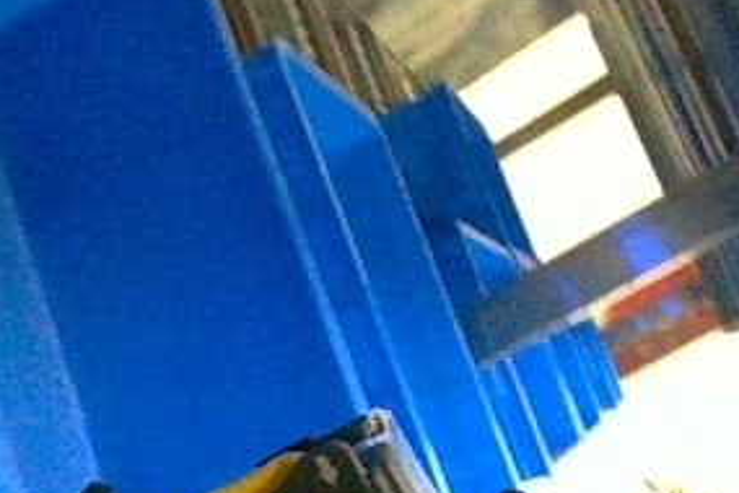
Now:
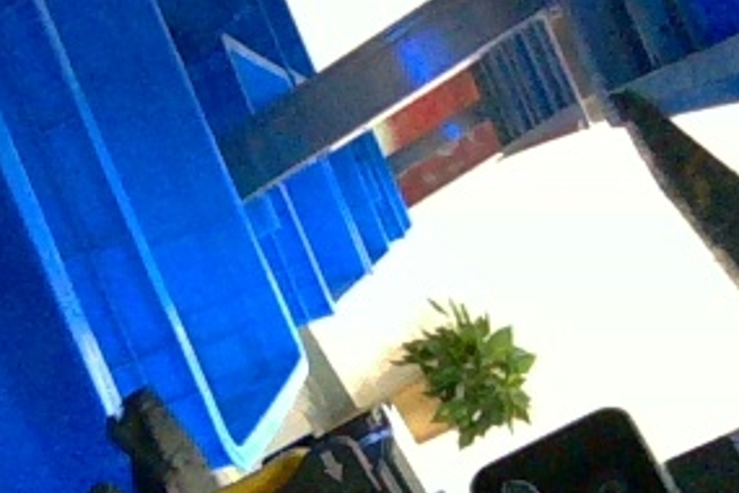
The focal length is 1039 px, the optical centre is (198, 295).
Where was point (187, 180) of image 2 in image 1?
[426, 347]
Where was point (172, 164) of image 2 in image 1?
[413, 333]
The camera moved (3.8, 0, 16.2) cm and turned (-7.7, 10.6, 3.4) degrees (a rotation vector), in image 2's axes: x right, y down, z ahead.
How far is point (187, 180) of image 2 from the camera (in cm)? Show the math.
Same point in image 1: (426, 347)
Lens distortion: small
Corrected for the turn = (426, 347) rotated by (7.7, -10.6, -3.4) degrees = (229, 199)
Shift in x = 229 − 187 = 42 px
Pixels from centre = 229 − 198 = 31 px
Depth = (focal length × move right − pixels from centre × move ahead) / shift = (1039 × 3.8 − 31 × 16.2) / 42 = (3948.2 − 502.2) / 42 = 3446 / 42 = 82.0 cm
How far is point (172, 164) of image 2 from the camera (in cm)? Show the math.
Same point in image 1: (413, 333)
Lens distortion: small
Corrected for the turn = (413, 333) rotated by (7.7, -10.6, -3.4) degrees = (216, 186)
Shift in x = 216 − 172 = 44 px
Pixels from centre = 216 − 198 = 18 px
Depth = (focal length × move right − pixels from centre × move ahead) / shift = (1039 × 3.8 − 18 × 16.2) / 44 = (3948.2 − 291.6) / 44 = 3656.6 / 44 = 83.1 cm
